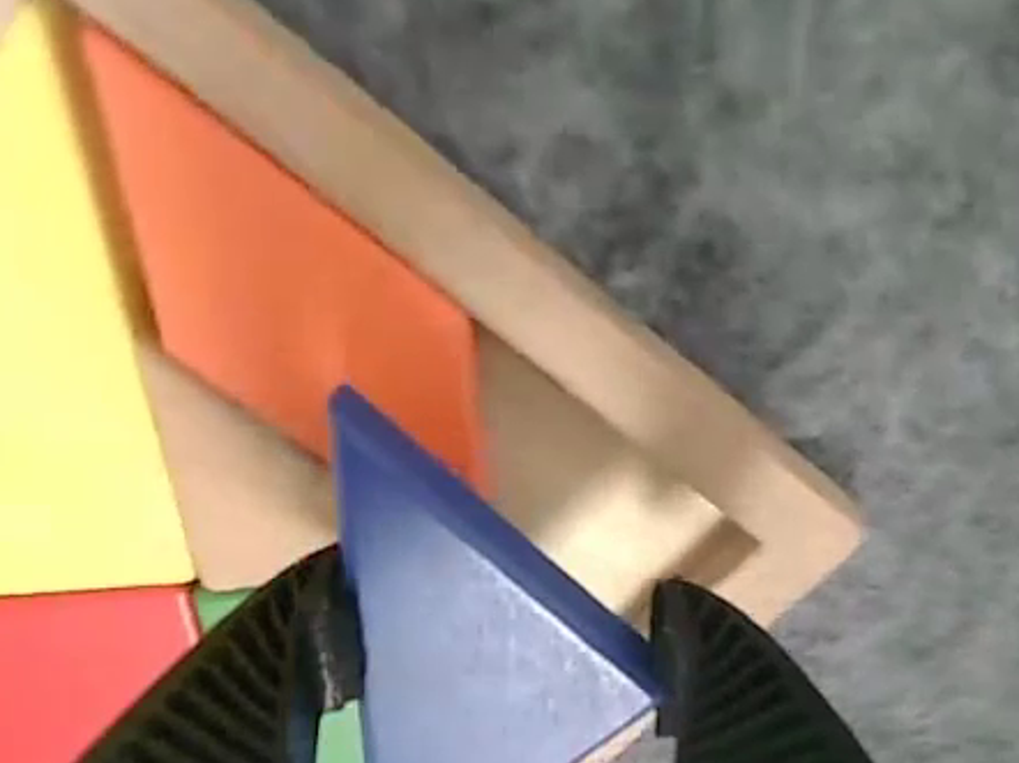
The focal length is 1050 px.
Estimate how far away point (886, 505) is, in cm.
14.7
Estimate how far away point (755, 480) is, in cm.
13.7
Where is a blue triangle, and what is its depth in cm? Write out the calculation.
Position in the image: (501, 671)
Opposite edges: (366, 641), (611, 614)
Apparent size = √((611 - 366)² + (641 - 614)²) = 246 px
Actual size ≈ 2.9 cm
Depth = focal length × actual size / apparent size = 1050 × 2.9 / 246 = 12.4 cm
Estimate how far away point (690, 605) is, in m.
0.119
